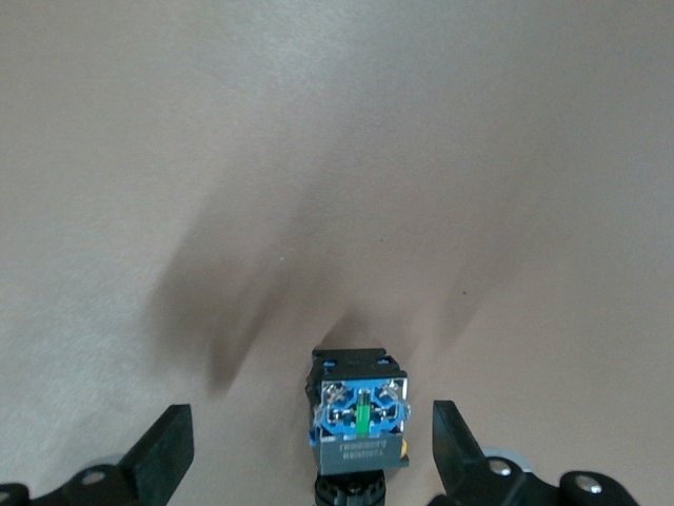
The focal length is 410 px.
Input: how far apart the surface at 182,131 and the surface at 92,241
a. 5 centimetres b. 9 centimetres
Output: a.
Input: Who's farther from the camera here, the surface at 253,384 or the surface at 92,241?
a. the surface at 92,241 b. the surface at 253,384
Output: b.
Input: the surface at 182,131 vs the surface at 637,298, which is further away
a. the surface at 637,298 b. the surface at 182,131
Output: a.
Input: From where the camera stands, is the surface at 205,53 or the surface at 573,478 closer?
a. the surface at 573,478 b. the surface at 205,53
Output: a.
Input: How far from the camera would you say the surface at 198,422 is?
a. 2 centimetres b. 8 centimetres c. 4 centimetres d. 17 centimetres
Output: d.
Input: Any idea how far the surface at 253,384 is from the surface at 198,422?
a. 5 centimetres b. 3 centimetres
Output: b.
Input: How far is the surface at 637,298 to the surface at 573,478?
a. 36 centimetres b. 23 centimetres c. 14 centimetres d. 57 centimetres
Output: c.
